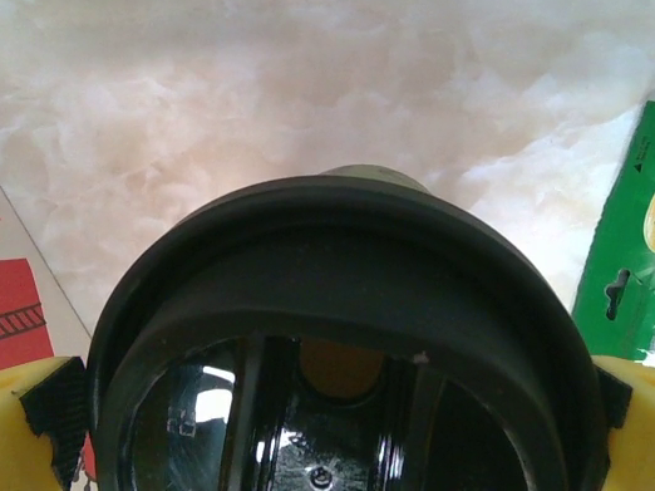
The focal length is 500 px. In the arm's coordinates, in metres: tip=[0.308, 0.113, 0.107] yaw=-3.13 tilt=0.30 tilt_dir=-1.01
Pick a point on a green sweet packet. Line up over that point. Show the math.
Green sweet packet: pixel (650, 305)
Spot straight below the gripper: (329, 381)
Offset right in the image ≈ 0.094 m
Offset up in the image ≈ -0.014 m (measured in the arm's xy plane; from this camera angle, the point appears above the landing spot)
Image right, in the arm's axes = (cos(yaw), sin(yaw)) = (cos(-3.13), sin(-3.13)) = (-1.000, -0.012)
Image up, in the arm's axes = (-sin(yaw), cos(yaw)) = (0.012, -1.000)
Move = offset right * image right + offset up * image up = 0.094 * (-1.000, -0.012) + (-0.014) * (0.012, -1.000) = (-0.094, 0.013) m
Goal = tip + move = (0.308, 0.113) + (-0.094, 0.013) = (0.214, 0.126) m
Distance to move = sqrt((-0.094)^2 + 0.013^2) = 0.095 m
Lined up before the move (within 0.02 m)? 0.095 >= 0.02, so no
